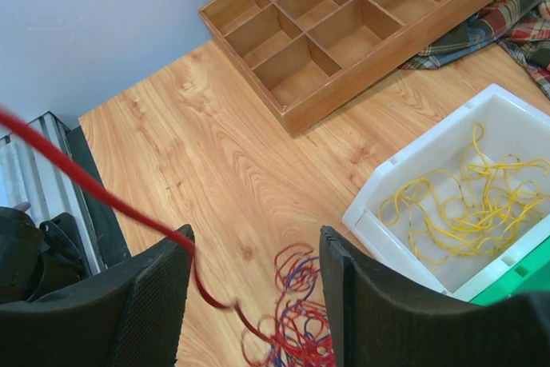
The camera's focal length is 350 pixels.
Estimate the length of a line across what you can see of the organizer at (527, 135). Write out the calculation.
Real size ≈ 12.1 cm
Edge pixels: (429, 130), (530, 250)
Size in pixels = √((530 − 429)² + (250 − 130)²) = 157 px
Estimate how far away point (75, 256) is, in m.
0.39
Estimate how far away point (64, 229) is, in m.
0.42
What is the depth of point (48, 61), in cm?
49.3
